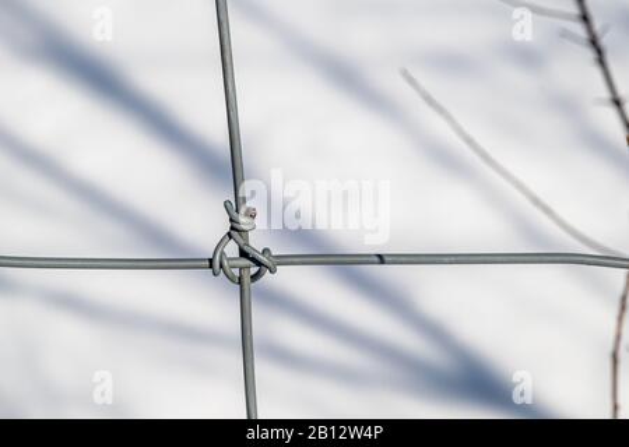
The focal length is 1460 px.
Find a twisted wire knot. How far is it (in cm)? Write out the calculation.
Location: (250, 252)
Opposite edges: (228, 200), (252, 281)
Apparent span = √((252 - 228)² + (281 - 200)²) = 84 px
Actual span ≈ 2.1 cm
Depth = focal length · actual span / apparent span = 1460 · 2.1 / 84 = 36.5 cm
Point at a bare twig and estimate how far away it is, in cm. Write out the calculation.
Location: (505, 169)
Opposite edges: (401, 74), (619, 253)
Apparent span = √((619 - 401)² + (253 - 74)²) = 282 px
Actual span ≈ 8.8 cm
Depth = focal length · actual span / apparent span = 1460 · 8.8 / 282 = 45.6 cm
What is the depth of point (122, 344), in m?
0.482
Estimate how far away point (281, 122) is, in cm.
48.0
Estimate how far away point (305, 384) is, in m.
0.489
